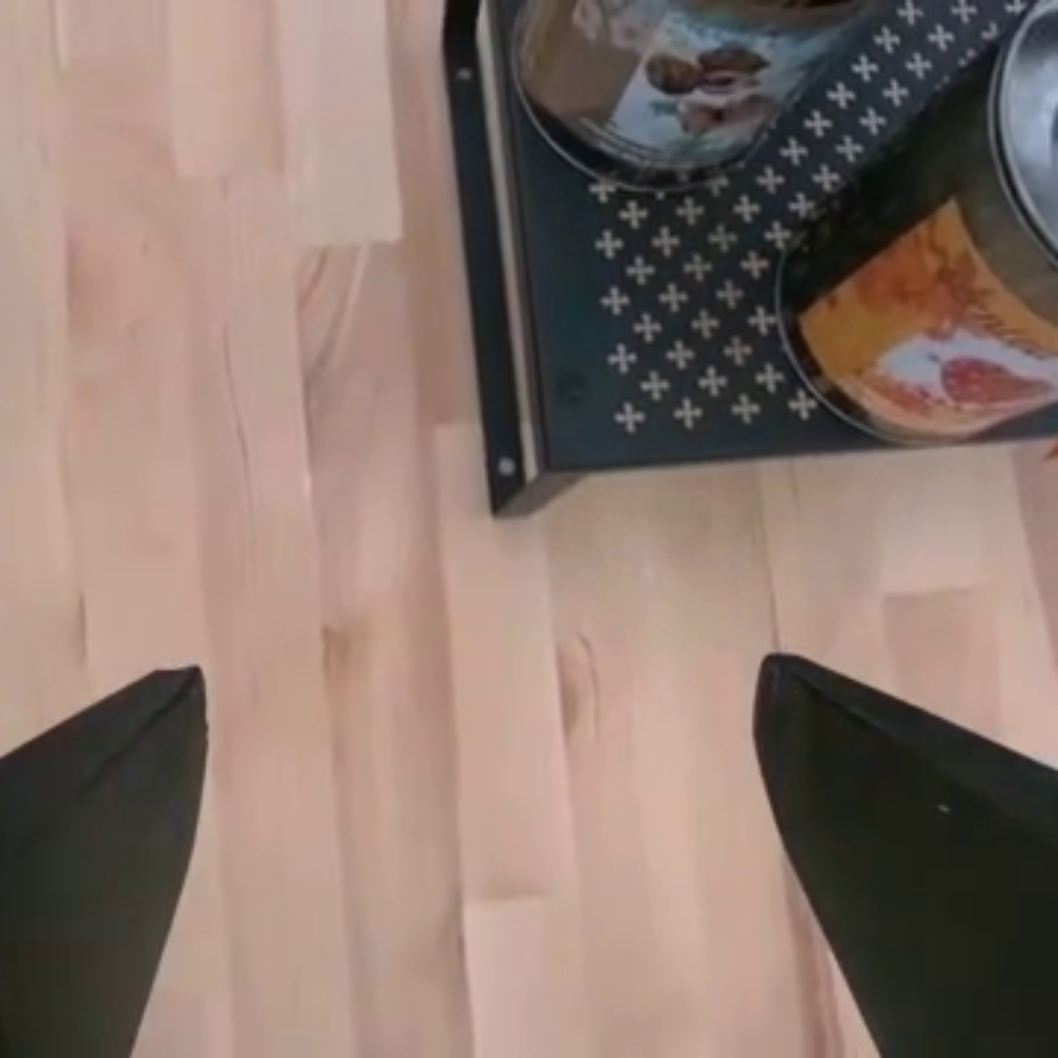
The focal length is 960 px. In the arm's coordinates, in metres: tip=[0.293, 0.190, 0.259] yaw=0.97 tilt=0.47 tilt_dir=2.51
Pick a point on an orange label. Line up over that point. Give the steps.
Orange label: at (933, 348)
Going straight down, the gripper lands at: (414, 658)
Error right in the image ≈ 0.108 m
Error up in the image ≈ 0.071 m
Image right, in the arm's axes = (cos(yaw), sin(yaw)) = (cos(0.97), sin(0.97)) = (0.565, 0.825)
Image up, in the arm's axes = (-sin(yaw), cos(yaw)) = (-0.825, 0.565)
Move = error right * image right + error up * image up = 0.108 * (0.565, 0.825) + 0.071 * (-0.825, 0.565) = (0.002, 0.129) m
New position = tip + move = (0.293, 0.190) + (0.002, 0.129) = (0.295, 0.319) m
Distance to move = sqrt(0.002^2 + 0.129^2) = 0.129 m
Lined up before moving (within 0.02 m)? 0.129 >= 0.02, so no
